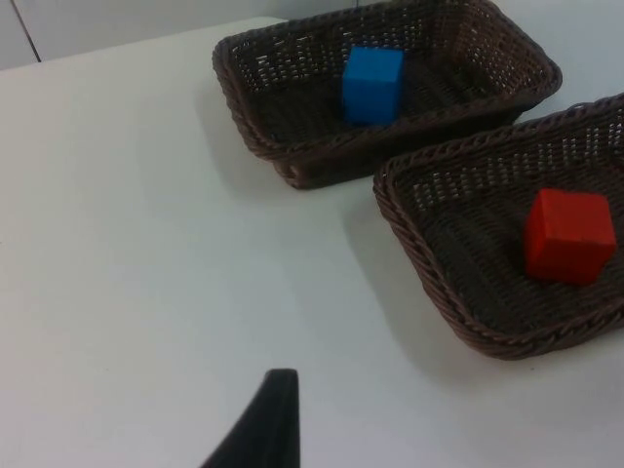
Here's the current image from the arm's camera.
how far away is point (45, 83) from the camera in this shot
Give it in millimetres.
The camera is 674 millimetres from point (45, 83).
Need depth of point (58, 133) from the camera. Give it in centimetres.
62 centimetres from the camera.
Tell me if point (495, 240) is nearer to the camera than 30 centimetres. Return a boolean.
false
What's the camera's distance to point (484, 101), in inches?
Around 20 inches.
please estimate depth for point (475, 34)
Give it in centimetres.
Depth: 63 centimetres.
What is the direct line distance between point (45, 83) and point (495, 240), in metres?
They're about 0.52 metres apart.
